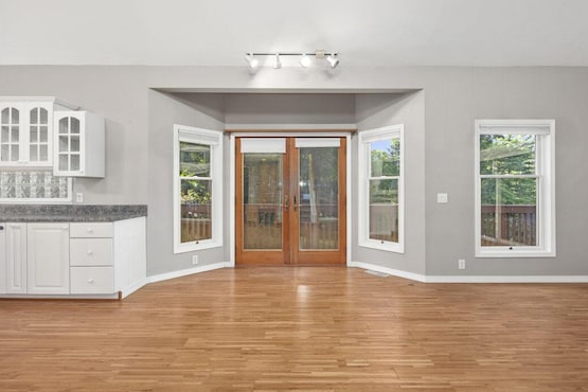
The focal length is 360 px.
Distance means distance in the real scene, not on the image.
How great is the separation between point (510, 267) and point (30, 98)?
20.0 ft

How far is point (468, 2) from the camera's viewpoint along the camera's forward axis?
12.0ft

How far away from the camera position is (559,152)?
4559 millimetres

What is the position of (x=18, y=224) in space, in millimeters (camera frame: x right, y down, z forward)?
(-2887, 293, 3871)

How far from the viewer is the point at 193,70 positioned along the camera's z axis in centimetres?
461

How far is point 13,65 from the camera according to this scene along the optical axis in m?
4.53

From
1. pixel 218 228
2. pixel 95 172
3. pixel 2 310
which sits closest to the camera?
pixel 2 310

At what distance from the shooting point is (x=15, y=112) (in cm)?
414

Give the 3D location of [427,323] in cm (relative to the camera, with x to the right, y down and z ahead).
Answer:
(118, 113, 323)

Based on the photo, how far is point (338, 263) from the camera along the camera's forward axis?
5.76 m

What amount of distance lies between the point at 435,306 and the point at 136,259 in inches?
134

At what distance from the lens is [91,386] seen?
2233mm

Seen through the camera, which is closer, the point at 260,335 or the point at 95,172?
the point at 260,335

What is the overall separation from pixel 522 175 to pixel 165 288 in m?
4.73

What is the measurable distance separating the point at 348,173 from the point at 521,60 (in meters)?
2.68

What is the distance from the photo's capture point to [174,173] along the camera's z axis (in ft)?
16.2

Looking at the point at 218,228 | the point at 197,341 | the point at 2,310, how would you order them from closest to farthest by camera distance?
the point at 197,341 → the point at 2,310 → the point at 218,228

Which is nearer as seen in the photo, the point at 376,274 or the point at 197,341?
the point at 197,341

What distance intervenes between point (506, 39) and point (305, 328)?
3.86m

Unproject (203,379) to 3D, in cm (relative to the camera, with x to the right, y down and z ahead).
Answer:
(-56, 114, 229)

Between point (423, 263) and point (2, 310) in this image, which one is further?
point (423, 263)

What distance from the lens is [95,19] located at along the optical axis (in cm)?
394

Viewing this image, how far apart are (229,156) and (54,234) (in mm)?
2578
